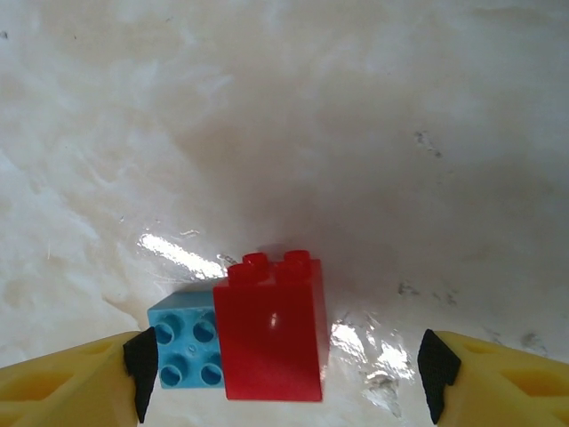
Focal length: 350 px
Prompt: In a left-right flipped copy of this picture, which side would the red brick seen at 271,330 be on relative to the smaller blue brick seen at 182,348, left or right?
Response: Left.

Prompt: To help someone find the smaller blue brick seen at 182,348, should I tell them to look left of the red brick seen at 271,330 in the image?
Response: Yes.

